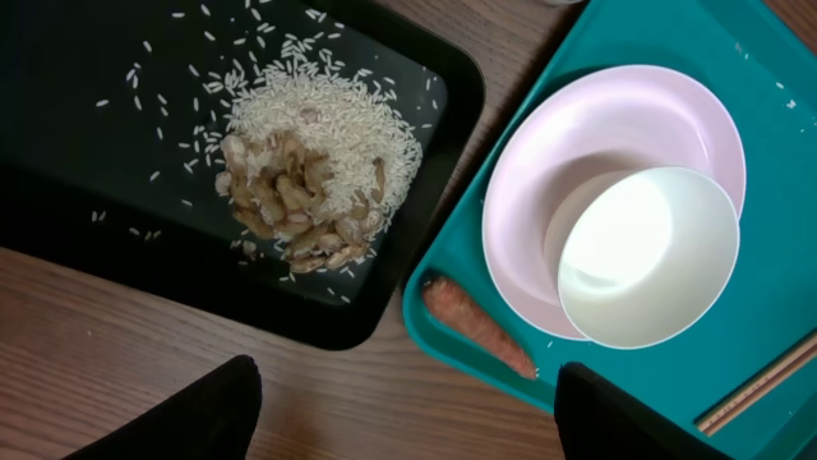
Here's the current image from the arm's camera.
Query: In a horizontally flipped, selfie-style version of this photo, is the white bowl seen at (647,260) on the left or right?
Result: left
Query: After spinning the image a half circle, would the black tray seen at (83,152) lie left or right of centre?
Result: right
